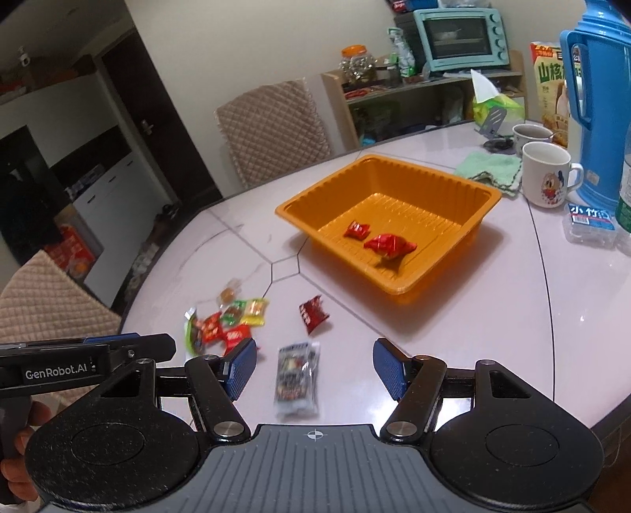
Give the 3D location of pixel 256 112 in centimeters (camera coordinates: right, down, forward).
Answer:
(-25.5, -69.8, 112.9)

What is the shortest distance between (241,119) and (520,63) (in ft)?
4.33

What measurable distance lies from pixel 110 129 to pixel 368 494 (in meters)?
3.42

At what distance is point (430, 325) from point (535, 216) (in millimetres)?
261

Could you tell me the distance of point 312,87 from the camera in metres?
1.25

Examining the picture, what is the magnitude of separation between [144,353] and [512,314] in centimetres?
34.4

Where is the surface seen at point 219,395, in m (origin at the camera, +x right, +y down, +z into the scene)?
(-0.025, 0.032, 0.071)

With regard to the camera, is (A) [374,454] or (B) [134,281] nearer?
(A) [374,454]

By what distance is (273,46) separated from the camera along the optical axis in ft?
3.59

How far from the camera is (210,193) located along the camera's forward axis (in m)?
2.97

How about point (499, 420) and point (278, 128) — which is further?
point (278, 128)

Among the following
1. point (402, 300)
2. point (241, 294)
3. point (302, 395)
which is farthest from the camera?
point (241, 294)

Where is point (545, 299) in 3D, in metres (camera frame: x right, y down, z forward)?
(0.267, 0.030, 0.265)

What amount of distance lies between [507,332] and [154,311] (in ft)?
1.85

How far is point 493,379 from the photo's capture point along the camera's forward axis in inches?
2.95

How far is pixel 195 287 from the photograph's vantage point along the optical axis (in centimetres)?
51.0

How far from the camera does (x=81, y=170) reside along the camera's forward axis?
1.89m

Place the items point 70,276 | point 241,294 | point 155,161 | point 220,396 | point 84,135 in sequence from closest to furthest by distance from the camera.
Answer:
point 220,396
point 241,294
point 70,276
point 84,135
point 155,161

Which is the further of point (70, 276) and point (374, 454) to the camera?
point (70, 276)

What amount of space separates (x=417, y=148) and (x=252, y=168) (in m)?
0.86

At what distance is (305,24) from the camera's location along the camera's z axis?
1.03m

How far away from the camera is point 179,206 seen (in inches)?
119.25

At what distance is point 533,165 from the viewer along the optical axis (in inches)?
12.63
